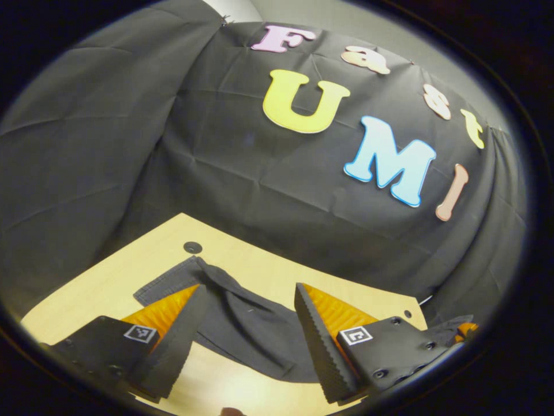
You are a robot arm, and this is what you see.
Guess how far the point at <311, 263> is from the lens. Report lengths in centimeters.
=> It's roughly 87.0 centimeters from the lens.
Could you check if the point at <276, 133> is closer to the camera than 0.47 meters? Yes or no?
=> No
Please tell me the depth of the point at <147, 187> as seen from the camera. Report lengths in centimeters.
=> Close to 105.3 centimeters.
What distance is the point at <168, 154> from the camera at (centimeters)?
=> I'd estimate 95.4 centimeters.
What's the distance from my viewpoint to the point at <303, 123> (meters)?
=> It's 0.727 meters away.
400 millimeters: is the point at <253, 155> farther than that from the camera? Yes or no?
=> Yes
